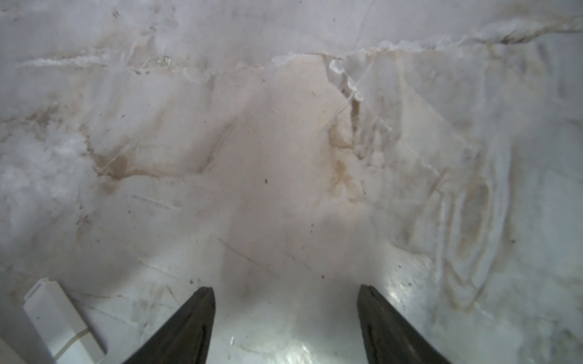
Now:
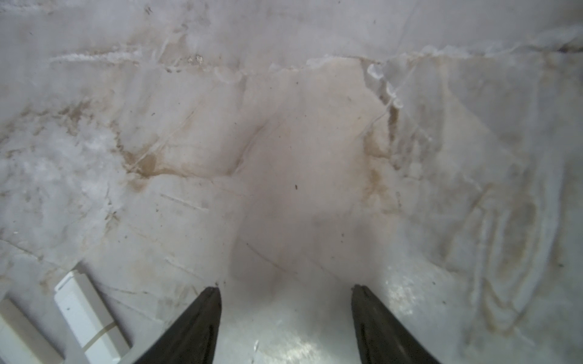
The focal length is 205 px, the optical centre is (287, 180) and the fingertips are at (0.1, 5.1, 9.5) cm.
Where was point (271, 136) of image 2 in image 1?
[240, 133]
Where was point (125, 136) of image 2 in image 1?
[95, 139]
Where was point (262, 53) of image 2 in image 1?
[229, 53]
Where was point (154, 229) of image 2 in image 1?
[127, 231]
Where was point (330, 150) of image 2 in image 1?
[297, 144]
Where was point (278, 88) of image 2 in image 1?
[245, 86]
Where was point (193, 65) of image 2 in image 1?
[162, 67]
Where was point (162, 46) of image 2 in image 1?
[131, 49]
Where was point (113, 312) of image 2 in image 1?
[86, 319]
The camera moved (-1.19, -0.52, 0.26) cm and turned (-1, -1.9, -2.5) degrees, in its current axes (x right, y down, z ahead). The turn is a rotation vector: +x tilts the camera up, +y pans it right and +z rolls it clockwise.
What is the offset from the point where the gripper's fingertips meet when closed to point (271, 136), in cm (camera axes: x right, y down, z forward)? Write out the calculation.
In image 1: (240, 133)
Lens distortion: small
With the camera's turn undone = (240, 133) rotated by (1, 1.9, 2.5) degrees = (249, 128)
Parallax in x = 249 − 271 = -22 px
Pixels from centre = 249 − 287 = -38 px
Depth = (focal length × move right − pixels from centre × move ahead) / parallax = (205 × (-1.19) − (-38) × 0.26) / (-22) = (-243.95 − (-9.88)) / (-22) = -234.07 / (-22) = 10.6 cm
Right of the camera ≈ -0.8 cm
Down from the camera ≈ -2.1 cm
From the fingertips = (right, down, depth) − fingertips = (-0.8, -2.1, 10.6) − (0.1, 5.1, 9.5) = (-0.9, -7.2, 1.1) cm
Between the fingers? no
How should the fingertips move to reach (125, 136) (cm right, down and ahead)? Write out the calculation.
In image 1: (95, 139)
Lens distortion: small
With the camera's turn undone = (95, 139) rotated by (1, 1.9, 2.5) degrees = (109, 129)
Parallax in x = 109 − 125 = -16 px
Pixels from centre = 109 − 287 = -178 px
Depth = (focal length × move right − pixels from centre × move ahead) / parallax = (205 × (-1.19) − (-178) × 0.26) / (-16) = (-243.95 − (-46.28)) / (-16) = -197.67 / (-16) = 12.4 cm
Right of the camera ≈ -9.8 cm
Down from the camera ≈ -2.5 cm
From the fingertips = (right, down, depth) − fingertips = (-9.8, -2.5, 12.4) − (0.1, 5.1, 9.5) = (-9.9, -7.6, 2.9) cm
Between the fingers? no
